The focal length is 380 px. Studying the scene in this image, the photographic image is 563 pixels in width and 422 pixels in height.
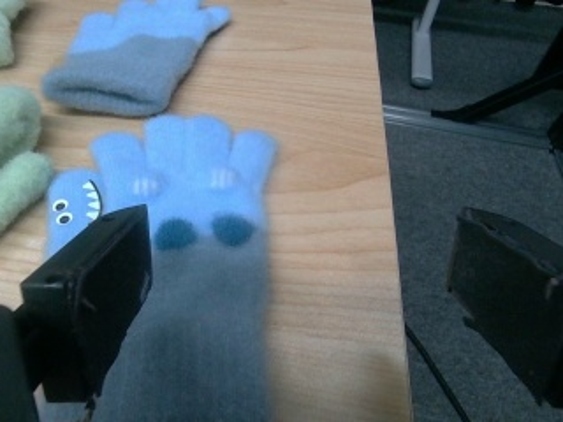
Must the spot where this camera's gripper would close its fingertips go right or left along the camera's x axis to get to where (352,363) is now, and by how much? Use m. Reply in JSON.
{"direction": "right", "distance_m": 0.018}

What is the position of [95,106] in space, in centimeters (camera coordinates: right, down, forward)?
(-8.5, -4.8, 17.0)

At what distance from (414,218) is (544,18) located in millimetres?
1401

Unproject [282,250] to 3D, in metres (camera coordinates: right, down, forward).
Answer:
(0.000, 0.014, 0.138)

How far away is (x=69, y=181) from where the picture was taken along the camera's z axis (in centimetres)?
14.0

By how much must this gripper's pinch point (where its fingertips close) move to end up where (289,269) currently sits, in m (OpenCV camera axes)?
(0.000, 0.014, 0.020)

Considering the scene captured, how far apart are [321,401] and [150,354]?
49 millimetres

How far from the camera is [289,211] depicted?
0.149 m

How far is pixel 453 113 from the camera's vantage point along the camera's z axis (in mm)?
1169

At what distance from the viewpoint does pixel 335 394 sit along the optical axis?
4.27 inches

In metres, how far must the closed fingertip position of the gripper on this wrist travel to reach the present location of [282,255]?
0.026

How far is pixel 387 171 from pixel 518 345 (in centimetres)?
10.4

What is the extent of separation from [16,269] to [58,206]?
2.5 cm

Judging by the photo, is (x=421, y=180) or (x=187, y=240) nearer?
(x=187, y=240)

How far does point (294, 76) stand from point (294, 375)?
0.159 meters

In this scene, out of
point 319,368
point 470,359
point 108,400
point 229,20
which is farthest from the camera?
point 470,359

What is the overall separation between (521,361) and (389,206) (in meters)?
0.088

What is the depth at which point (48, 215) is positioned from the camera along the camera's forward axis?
0.421ft

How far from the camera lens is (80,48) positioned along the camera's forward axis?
20.4 centimetres

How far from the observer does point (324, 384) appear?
11.0 centimetres

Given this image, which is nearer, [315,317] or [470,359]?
[315,317]

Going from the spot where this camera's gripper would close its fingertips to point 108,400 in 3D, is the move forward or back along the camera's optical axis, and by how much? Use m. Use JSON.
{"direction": "back", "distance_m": 0.022}

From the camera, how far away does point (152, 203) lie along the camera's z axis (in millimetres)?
134

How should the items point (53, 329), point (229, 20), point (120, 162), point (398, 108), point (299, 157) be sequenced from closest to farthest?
point (53, 329) < point (120, 162) < point (299, 157) < point (229, 20) < point (398, 108)

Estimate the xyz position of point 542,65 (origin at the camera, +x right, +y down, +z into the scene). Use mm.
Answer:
(778, -434, 1175)

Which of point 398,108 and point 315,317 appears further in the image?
point 398,108

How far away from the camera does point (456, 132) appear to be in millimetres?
1146
